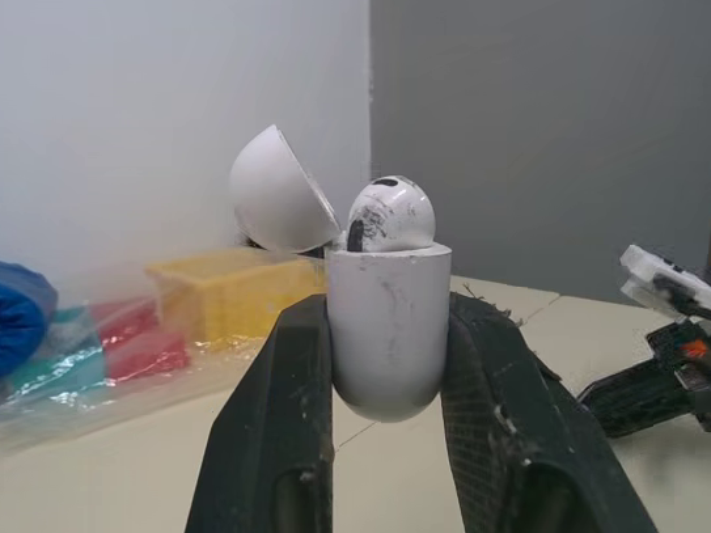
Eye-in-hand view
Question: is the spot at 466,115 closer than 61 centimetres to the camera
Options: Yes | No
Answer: No

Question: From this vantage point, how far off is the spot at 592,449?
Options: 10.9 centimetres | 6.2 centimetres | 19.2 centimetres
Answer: 6.2 centimetres

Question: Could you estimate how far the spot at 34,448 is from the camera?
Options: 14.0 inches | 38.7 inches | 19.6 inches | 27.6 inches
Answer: 14.0 inches

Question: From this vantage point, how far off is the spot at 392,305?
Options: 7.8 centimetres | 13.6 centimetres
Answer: 7.8 centimetres

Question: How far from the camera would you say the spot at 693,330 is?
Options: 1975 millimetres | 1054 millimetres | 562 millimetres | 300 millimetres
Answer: 300 millimetres

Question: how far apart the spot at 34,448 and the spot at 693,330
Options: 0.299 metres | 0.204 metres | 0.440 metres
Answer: 0.440 metres

